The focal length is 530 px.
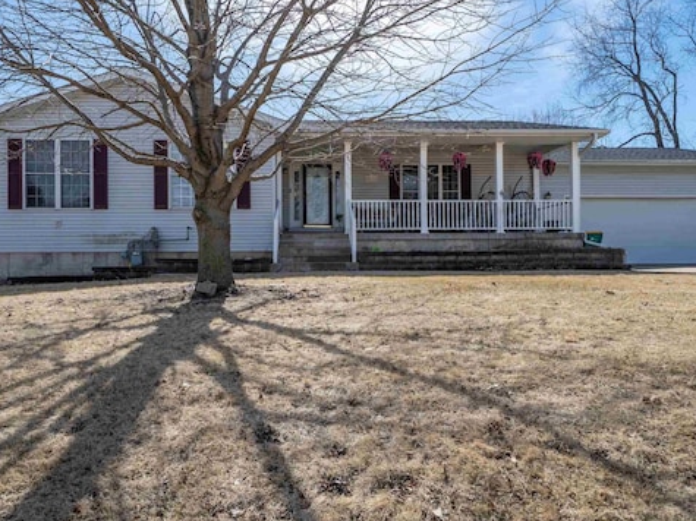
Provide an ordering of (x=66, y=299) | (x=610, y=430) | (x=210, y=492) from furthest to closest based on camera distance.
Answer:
(x=66, y=299)
(x=610, y=430)
(x=210, y=492)

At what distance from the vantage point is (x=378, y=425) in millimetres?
2858

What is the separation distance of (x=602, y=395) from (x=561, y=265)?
28.6 feet

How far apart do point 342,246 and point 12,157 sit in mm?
6842

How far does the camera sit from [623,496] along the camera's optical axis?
7.37 feet

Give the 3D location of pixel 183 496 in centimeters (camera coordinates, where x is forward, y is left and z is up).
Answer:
(231, 72, -103)

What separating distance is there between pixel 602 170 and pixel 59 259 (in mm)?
14839

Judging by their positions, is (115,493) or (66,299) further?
(66,299)

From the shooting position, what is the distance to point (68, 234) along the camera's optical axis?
469 inches

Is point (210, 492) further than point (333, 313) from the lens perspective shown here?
No

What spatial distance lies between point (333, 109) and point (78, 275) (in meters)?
8.24

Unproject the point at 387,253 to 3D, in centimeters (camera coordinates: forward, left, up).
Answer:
(1170, -85, 15)

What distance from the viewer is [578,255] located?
37.8 ft

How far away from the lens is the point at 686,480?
2.35 meters

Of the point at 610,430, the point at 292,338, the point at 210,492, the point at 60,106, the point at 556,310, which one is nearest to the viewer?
the point at 210,492

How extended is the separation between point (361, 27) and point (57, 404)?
412 centimetres

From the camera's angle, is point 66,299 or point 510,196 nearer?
point 66,299

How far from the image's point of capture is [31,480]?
7.92 feet

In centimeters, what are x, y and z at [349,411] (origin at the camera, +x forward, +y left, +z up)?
(302, -1, -85)

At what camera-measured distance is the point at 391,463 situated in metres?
2.51

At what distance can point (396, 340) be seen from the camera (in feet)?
14.1

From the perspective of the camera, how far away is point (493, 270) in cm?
1082

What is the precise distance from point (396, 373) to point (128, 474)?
174 cm
